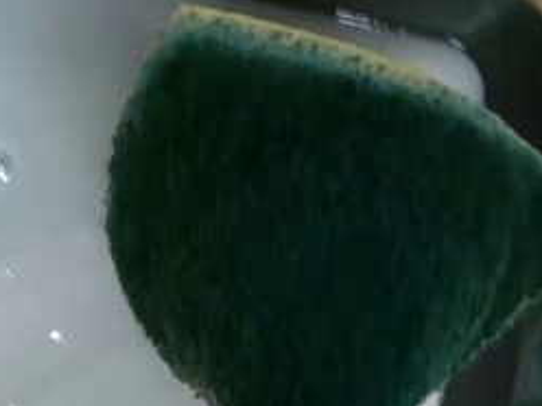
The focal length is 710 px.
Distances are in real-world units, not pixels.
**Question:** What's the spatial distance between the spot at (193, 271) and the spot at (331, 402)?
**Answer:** 18 millimeters

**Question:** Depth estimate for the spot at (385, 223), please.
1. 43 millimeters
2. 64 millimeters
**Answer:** 2.

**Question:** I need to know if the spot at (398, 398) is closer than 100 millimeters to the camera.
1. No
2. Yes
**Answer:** 2.

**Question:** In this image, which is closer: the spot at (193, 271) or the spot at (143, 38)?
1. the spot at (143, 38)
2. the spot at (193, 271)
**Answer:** 2.

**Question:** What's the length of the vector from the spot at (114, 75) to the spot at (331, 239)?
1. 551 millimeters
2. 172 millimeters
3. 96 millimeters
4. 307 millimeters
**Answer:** 2.

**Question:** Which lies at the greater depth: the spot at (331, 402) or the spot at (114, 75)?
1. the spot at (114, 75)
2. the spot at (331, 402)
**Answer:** 1.

